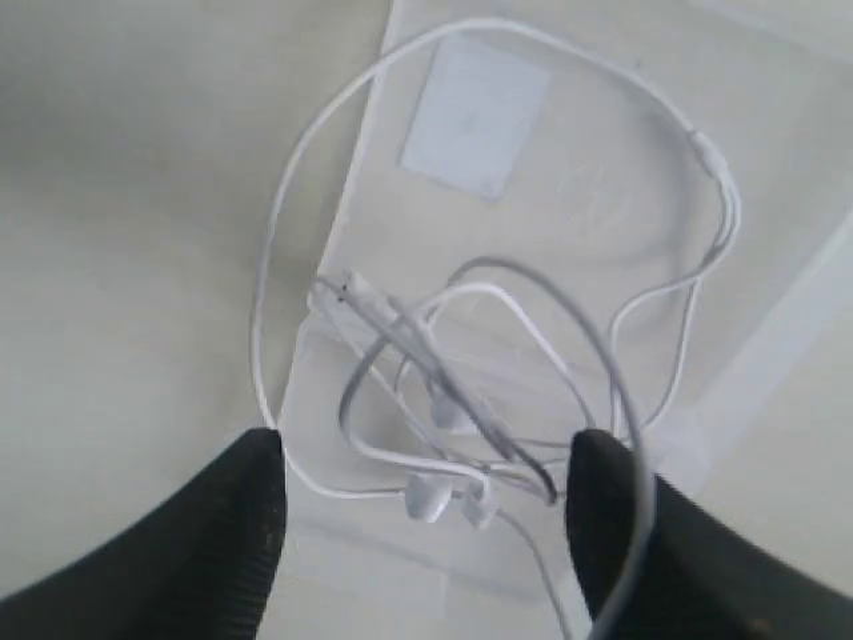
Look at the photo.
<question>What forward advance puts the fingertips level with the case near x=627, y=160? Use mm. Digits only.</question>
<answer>45</answer>
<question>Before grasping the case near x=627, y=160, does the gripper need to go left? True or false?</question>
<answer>False</answer>
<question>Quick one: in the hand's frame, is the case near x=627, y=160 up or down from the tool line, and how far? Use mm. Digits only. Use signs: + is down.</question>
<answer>-49</answer>
